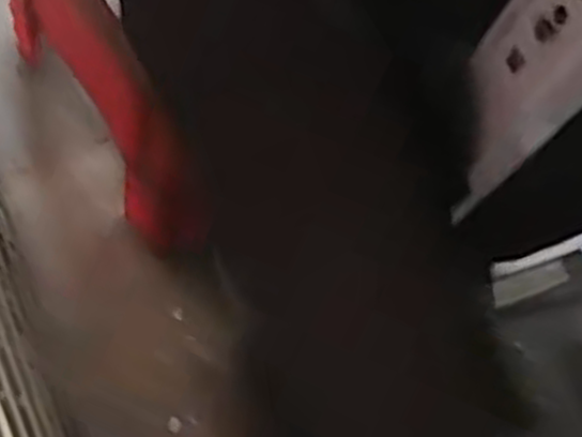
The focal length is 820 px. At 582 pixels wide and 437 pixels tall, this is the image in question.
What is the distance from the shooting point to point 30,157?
1015mm

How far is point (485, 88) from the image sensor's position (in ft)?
1.377

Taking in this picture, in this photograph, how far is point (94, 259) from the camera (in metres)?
0.973

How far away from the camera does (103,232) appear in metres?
0.987

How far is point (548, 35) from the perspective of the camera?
37.1 cm

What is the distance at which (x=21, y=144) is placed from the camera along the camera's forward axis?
40.02 inches
